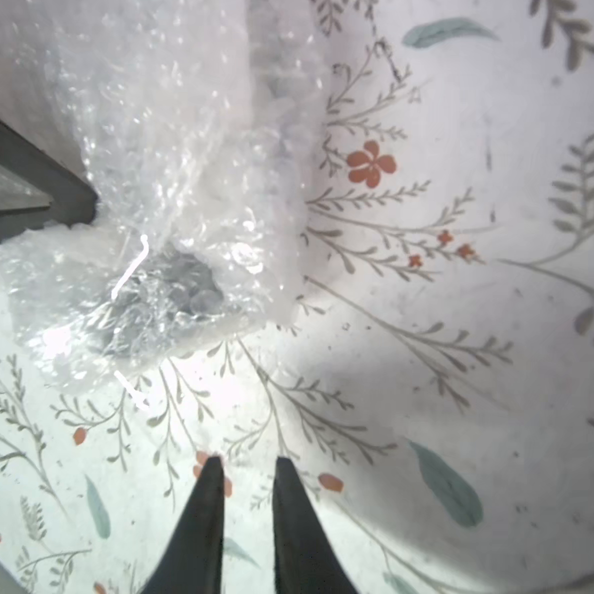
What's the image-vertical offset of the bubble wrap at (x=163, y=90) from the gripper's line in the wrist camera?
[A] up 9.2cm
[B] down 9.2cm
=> A
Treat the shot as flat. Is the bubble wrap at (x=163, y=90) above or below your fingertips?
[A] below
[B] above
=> B
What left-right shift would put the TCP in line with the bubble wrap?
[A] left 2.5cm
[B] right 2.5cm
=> A
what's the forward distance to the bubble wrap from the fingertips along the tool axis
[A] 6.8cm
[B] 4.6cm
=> B
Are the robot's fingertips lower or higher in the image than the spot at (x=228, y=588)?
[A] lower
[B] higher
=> B
